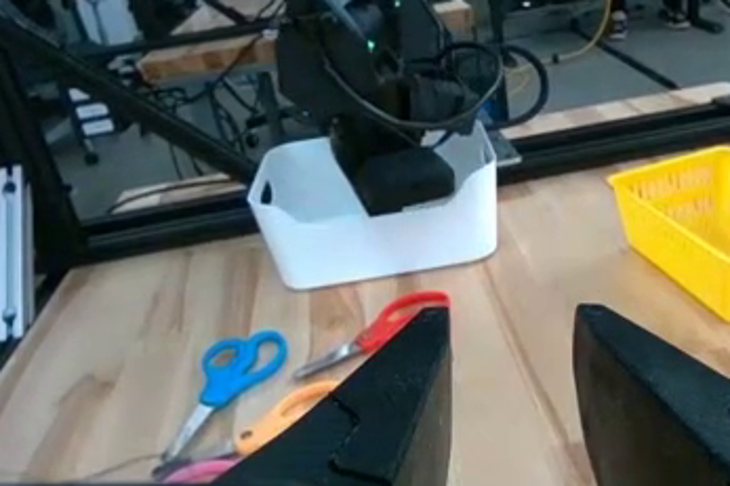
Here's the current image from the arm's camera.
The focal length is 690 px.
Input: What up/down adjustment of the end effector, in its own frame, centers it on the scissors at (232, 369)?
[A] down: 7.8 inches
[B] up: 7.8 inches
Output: A
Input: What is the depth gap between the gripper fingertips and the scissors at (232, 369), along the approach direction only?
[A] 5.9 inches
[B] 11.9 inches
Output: B
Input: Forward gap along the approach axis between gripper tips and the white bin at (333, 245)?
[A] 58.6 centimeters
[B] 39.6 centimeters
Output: B
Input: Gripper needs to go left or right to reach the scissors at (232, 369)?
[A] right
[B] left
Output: B
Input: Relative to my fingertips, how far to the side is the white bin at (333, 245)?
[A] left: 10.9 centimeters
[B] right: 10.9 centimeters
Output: A
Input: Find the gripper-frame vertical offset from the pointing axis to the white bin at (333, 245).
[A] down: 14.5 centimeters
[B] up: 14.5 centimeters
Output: A
